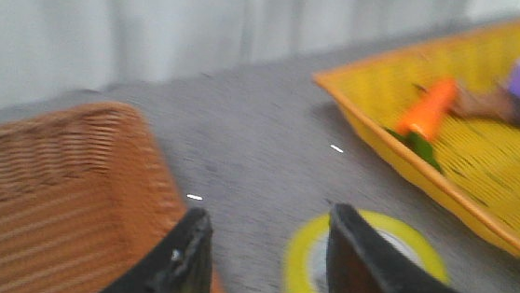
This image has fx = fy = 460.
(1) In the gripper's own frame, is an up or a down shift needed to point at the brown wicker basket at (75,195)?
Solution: down
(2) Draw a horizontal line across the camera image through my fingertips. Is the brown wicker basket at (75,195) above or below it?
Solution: above
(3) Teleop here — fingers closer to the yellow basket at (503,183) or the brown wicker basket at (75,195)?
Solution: the brown wicker basket
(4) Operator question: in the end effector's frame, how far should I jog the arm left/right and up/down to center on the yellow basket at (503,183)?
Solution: right: 9.2 inches; down: 5.3 inches
